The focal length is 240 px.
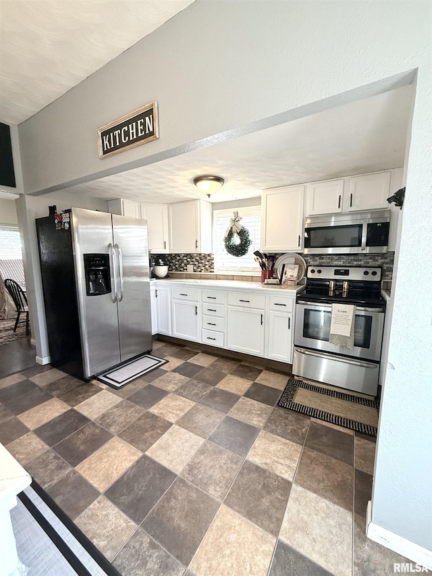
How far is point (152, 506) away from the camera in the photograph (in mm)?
1304

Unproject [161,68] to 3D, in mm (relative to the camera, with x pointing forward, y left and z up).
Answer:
(1414, 322, 1301)

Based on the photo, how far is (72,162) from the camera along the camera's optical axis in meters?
2.03

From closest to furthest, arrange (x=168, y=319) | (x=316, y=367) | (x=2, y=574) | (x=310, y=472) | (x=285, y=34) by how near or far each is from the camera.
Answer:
(x=2, y=574) < (x=285, y=34) < (x=310, y=472) < (x=316, y=367) < (x=168, y=319)

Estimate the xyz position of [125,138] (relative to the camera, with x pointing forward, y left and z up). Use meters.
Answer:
(1.62, 0.61, 1.02)

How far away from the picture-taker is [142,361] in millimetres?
3072

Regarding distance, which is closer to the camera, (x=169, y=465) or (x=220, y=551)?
(x=220, y=551)

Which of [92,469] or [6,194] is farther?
[6,194]

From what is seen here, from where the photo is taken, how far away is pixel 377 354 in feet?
7.28

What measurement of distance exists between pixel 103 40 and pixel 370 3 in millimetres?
1459

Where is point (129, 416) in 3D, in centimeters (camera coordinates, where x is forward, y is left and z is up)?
(203, 73, -109)

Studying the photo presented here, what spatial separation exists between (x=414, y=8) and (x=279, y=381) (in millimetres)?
2668

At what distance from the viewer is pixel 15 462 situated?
0.86m

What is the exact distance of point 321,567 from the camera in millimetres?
1045

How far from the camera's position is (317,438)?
70.4 inches

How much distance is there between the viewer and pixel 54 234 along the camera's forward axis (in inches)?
101

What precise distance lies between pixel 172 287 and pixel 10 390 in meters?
2.10

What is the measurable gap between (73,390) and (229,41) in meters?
3.00

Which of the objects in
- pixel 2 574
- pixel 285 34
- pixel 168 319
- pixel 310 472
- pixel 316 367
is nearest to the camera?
pixel 2 574

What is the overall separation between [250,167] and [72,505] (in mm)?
2780

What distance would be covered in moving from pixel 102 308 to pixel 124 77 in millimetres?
2055

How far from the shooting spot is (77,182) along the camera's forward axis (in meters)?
2.13

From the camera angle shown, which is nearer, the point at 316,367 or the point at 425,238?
the point at 425,238
